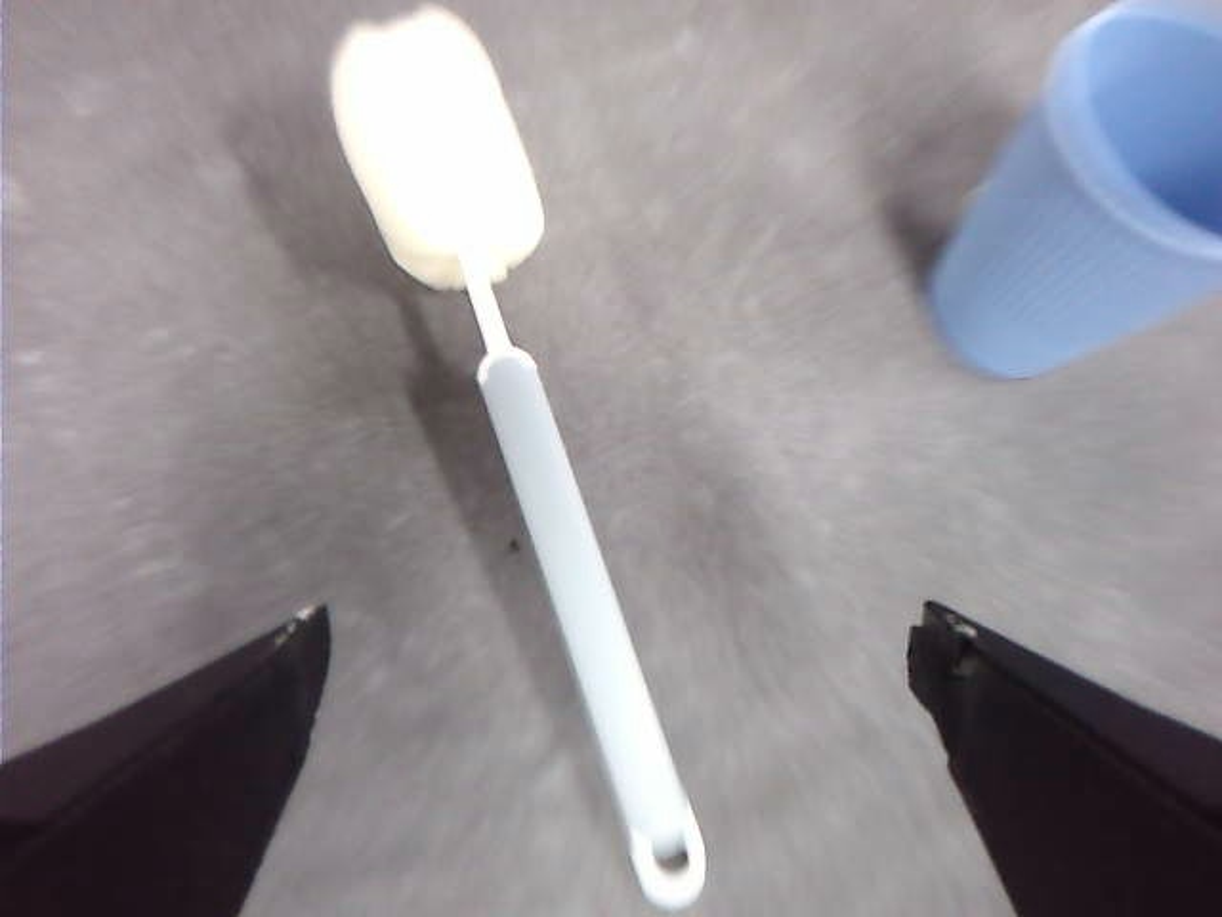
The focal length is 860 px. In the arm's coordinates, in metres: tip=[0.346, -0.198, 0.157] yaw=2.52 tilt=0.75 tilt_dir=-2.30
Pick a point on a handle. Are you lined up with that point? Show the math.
Handle: pixel (663, 831)
Where the gripper would land if lowered vertically: (581, 725)
Offset right in the picture ≈ 0.023 m
Offset up in the picture ≈ -0.029 m
Picture right, in the arm's axes = (cos(yaw), sin(yaw)) = (cos(2.52), sin(2.52)) = (-0.813, 0.582)
Picture up, in the arm's axes = (-sin(yaw), cos(yaw)) = (-0.582, -0.813)
Move = offset right · picture right + offset up · picture up = 0.023 · (-0.813, 0.582) + (-0.029) · (-0.582, -0.813) = (-0.002, 0.037) m
Goal = tip + move = (0.346, -0.198) + (-0.002, 0.037) = (0.344, -0.161) m
Distance to move = √((-0.002)² + 0.037²) = 0.037 m
Lined up (within 0.02 m)? 0.037 ≥ 0.02, so no
